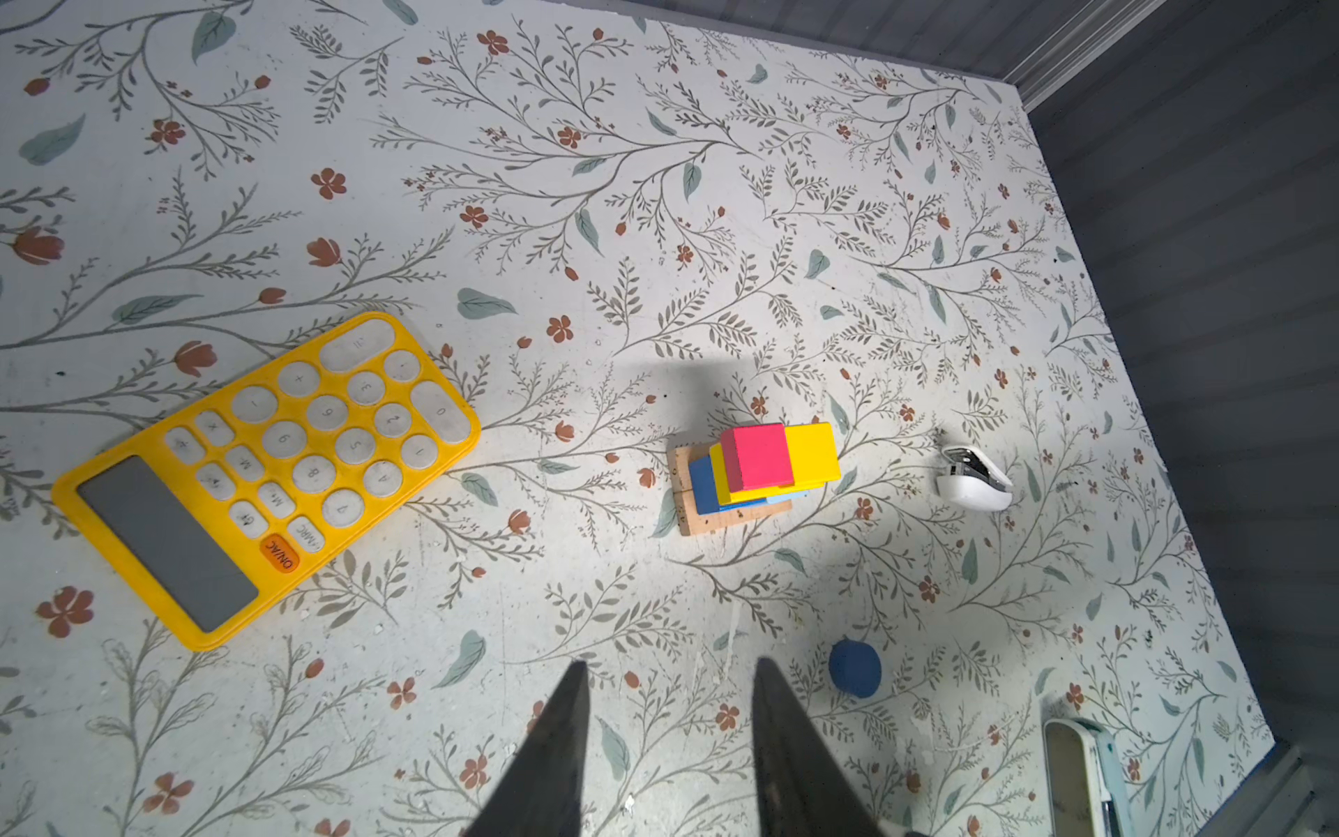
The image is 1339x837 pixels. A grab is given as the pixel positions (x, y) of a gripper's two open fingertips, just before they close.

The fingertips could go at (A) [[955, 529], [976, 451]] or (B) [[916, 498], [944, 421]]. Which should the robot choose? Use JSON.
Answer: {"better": "A", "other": "slips"}

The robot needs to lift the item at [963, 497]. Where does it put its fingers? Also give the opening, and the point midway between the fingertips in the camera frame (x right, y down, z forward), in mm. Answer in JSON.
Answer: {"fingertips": [[949, 531], [964, 437]], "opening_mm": 78, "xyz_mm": [228, 47, 374]}

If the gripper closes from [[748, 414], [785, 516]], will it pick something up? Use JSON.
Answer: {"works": true}

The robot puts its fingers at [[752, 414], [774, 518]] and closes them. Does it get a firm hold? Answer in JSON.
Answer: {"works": true}

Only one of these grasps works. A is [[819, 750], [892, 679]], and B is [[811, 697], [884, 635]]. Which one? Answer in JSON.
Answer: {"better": "B", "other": "slips"}

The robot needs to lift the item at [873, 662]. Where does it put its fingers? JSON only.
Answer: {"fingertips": [[845, 713], [856, 622]]}

